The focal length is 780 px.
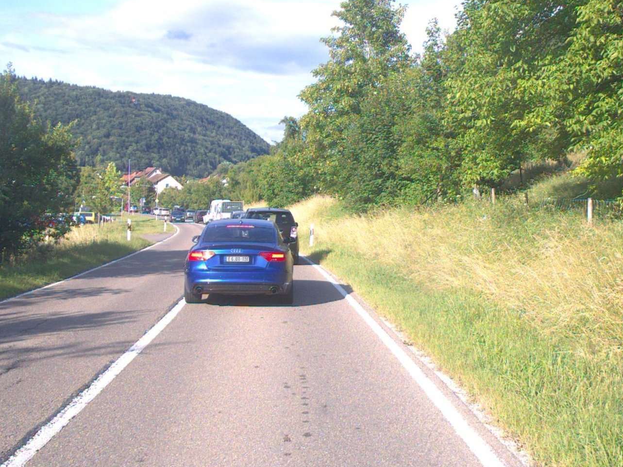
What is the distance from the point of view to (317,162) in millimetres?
50285

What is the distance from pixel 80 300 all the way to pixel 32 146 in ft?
35.5

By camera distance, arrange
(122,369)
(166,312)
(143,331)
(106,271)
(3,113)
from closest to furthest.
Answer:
1. (122,369)
2. (143,331)
3. (166,312)
4. (106,271)
5. (3,113)

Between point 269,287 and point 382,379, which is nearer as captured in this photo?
point 382,379

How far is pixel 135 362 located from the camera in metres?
8.08

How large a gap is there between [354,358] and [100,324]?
4.07 metres

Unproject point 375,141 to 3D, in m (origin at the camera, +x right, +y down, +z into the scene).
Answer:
(3.30, -4.58, 40.42)

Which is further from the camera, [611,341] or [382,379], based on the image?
[611,341]

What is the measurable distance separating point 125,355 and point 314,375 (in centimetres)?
228

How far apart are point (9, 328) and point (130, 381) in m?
3.92

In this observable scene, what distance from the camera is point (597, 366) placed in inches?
275

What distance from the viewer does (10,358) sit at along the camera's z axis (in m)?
8.15

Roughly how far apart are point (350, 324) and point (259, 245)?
7.53 ft

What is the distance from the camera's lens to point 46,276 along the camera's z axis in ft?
57.4

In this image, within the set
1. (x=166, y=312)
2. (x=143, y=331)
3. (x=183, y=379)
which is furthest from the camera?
(x=166, y=312)

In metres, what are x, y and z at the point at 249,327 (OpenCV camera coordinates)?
(-0.83, 1.21, 10.62)

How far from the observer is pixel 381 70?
156ft

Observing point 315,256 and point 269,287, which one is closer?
point 269,287

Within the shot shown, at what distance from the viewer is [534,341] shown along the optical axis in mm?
8442

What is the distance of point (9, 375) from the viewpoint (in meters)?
7.40

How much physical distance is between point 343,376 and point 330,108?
4403 cm

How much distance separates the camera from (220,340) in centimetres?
957

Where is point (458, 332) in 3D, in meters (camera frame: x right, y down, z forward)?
(1.82, 1.17, 9.69)
